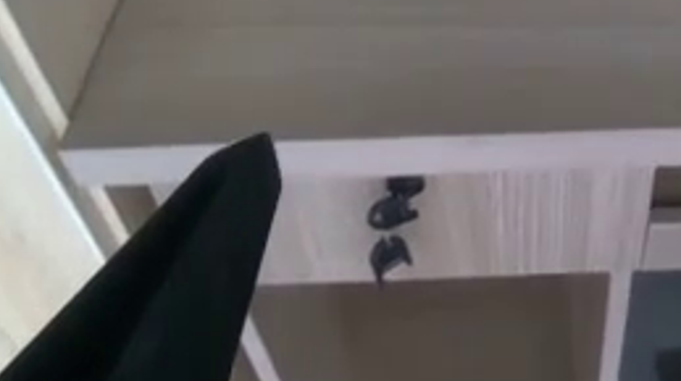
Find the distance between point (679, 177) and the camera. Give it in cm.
50.9 cm
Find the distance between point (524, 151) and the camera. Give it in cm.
45.6 cm
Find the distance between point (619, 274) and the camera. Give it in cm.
57.6 cm
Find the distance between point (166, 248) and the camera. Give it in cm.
11.1 cm
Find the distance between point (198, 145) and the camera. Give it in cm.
47.8 cm
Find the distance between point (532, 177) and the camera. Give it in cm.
48.8 cm
